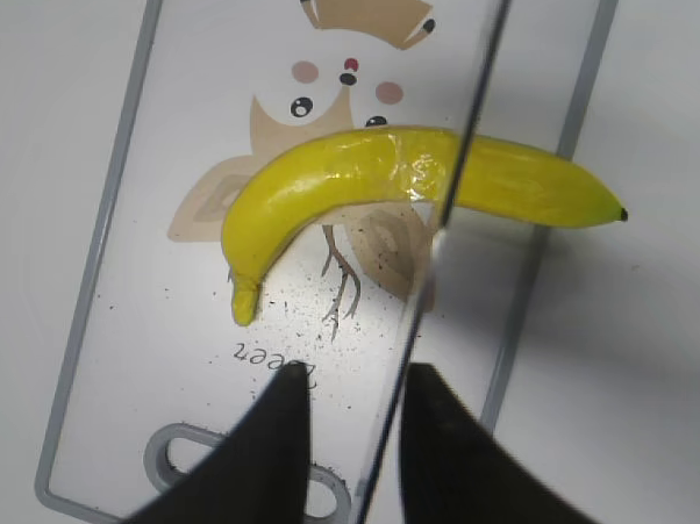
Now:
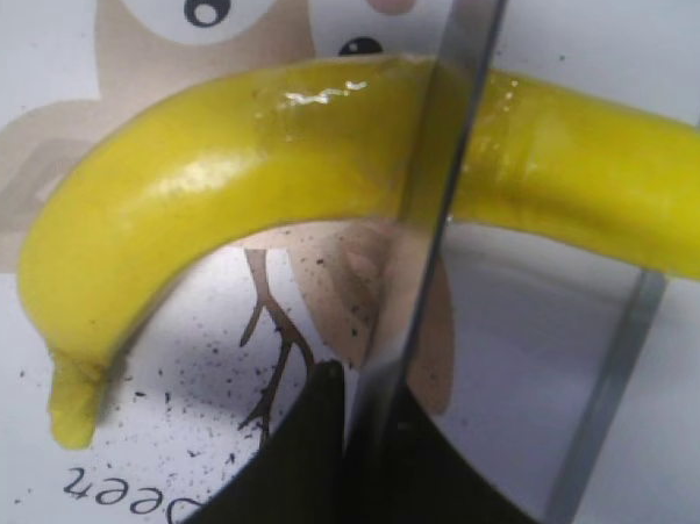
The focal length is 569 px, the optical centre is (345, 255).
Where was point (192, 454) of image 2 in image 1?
[298, 335]
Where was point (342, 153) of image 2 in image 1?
[362, 171]
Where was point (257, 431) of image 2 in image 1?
[331, 322]
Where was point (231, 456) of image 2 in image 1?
[319, 336]
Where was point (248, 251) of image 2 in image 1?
[323, 226]
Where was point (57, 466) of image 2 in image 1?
[230, 342]
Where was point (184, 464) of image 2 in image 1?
[294, 340]
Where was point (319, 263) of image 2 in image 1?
[360, 231]
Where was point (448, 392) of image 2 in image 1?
[433, 299]
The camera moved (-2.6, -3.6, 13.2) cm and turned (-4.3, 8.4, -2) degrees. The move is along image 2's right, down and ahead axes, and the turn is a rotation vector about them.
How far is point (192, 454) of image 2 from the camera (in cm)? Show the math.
Match in image 1: (298, 335)
Lens distortion: small
Without the rotation = (298, 335) rotated by (4.3, -8.4, 2) degrees = (211, 290)
Shift in y = 290 - 454 = -164 px
Pixels from centre = 290 - 255 = 35 px
Depth = (focal length * move down - pixels from centre * move ahead) / shift = (569 * (-3.6) - 35 * 13.2) / (-164) = (-2048.4 - 462) / (-164) = -2510.4 / (-164) = 15.3 cm
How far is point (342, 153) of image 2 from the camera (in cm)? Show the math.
Match in image 1: (362, 171)
Lens distortion: small
Without the rotation = (362, 171) rotated by (4.3, -8.4, 2) degrees = (282, 125)
Shift in x = 282 - 342 = -60 px
Pixels from centre = 282 - 345 = -63 px
Depth = (focal length * move right - pixels from centre * move ahead) / shift = (569 * (-2.6) - (-63) * 13.2) / (-60) = (-1479.4 - (-831.6)) / (-60) = -647.8 / (-60) = 10.8 cm
